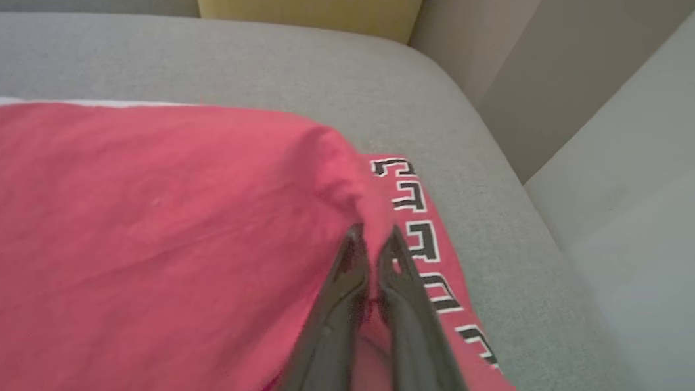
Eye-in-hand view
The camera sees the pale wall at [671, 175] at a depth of 38.1 cm.
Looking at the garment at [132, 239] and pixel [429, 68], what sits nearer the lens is the garment at [132, 239].
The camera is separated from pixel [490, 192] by 26.9 cm.
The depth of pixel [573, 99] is 43.5 cm.
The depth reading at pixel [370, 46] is 38.5 cm.
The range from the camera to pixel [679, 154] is 37.2 cm.
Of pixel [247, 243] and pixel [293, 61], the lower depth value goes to pixel [247, 243].
